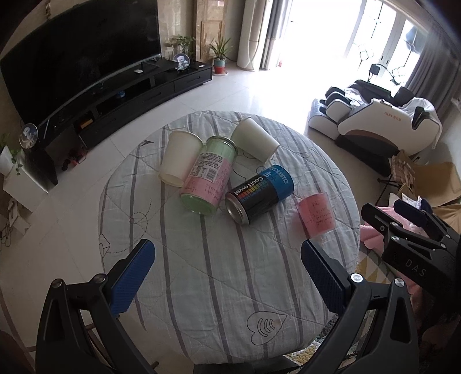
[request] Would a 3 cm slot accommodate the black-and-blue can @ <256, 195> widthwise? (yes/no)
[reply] no
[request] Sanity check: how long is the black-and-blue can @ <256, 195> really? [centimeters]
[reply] about 12.3 cm
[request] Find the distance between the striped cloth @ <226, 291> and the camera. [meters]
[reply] about 0.244 m
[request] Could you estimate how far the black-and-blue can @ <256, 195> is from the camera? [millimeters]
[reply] about 269 mm
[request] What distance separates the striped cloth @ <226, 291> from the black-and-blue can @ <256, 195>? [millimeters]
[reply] about 159 mm
